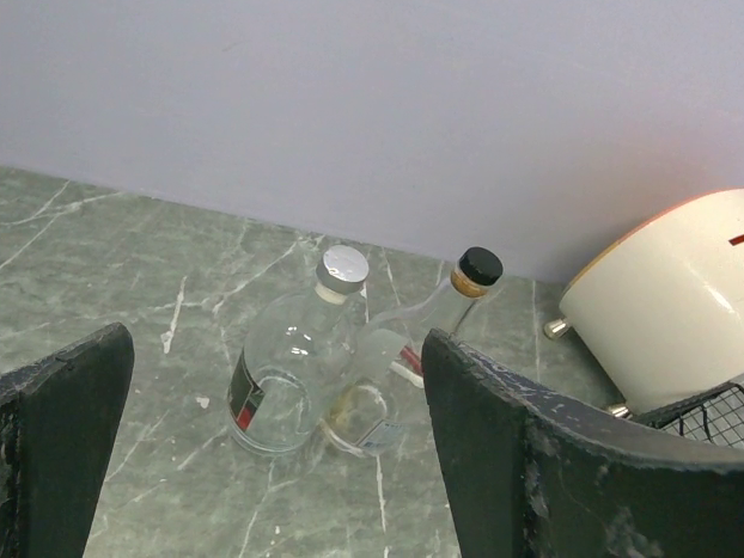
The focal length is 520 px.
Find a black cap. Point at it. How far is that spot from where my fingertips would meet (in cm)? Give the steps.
Where the fingertips would meet: pixel (275, 335), depth ≈ 14.9 cm
Black cap: pixel (479, 264), depth ≈ 34.9 cm
Ahead = object depth - fingertip depth = 34.9 - 14.9 = 20.0 cm
Right of the fingertips ≈ 13.0 cm
Down from the fingertips ≈ -2.4 cm
Distance = √(ahead² + right² + down²) = √(20.0² + 13.0² + (-2.4)²) = 24.0 cm
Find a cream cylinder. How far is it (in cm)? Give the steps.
Location: (683, 306)
Edge pixels: (656, 216), (730, 379)
Size in the image = √((730 - 656)² + (379 - 216)²) = 179 px
Physical size ≈ 17.2 cm
Depth = focal length · physical size / size in the image = 520 · 17.2 / 179 = 50.0 cm
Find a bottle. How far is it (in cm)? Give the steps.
Location: (288, 379)
Edge pixels: (249, 331), (347, 365)
Size in the image = √((347 - 249)² + (365 - 331)²) = 104 px
Physical size ≈ 8.2 cm
Depth = focal length · physical size / size in the image = 520 · 8.2 / 104 = 41.0 cm
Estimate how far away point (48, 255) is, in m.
0.564
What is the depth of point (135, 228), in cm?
62.1
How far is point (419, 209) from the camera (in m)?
0.679
